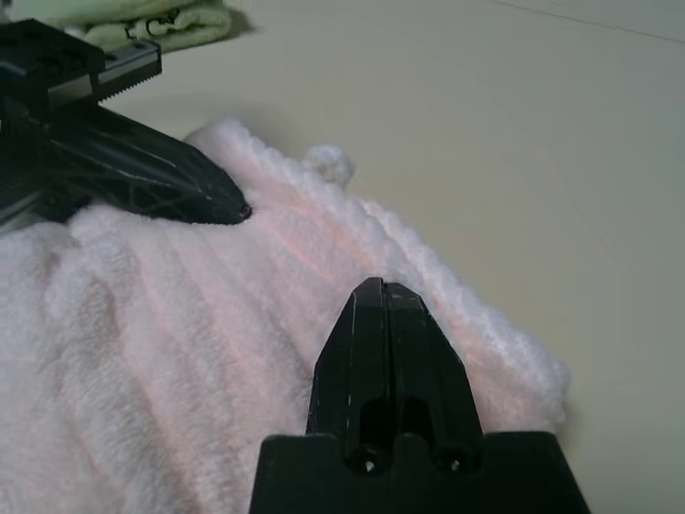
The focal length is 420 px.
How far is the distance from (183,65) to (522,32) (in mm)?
254

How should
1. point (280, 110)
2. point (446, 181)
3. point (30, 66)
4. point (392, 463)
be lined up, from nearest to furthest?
point (392, 463), point (30, 66), point (446, 181), point (280, 110)

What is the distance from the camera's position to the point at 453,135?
21.9cm

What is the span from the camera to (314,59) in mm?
301

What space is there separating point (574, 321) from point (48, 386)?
0.551 ft

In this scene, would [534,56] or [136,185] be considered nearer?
[136,185]

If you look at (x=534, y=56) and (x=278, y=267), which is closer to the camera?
(x=278, y=267)

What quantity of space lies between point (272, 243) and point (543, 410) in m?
0.120

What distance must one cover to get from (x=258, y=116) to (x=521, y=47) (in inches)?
7.46

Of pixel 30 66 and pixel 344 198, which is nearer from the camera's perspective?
pixel 30 66

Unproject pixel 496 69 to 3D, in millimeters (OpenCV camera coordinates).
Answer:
(101, -122, 270)

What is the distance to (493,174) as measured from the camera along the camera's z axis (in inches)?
7.69

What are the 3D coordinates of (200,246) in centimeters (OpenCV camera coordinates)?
(-5.9, -0.5, 18.1)

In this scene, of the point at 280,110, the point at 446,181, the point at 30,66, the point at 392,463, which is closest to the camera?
the point at 392,463

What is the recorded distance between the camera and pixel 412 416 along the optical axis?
0.325ft

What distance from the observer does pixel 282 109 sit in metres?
0.252

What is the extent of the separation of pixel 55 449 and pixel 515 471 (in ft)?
0.393

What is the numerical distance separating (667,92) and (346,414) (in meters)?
0.264

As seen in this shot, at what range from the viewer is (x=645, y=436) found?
0.371 ft

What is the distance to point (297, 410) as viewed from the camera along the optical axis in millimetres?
131

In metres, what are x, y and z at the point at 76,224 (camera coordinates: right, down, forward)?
(-0.100, -0.013, 0.160)

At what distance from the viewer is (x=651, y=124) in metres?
0.215

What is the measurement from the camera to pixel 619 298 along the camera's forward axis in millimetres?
144
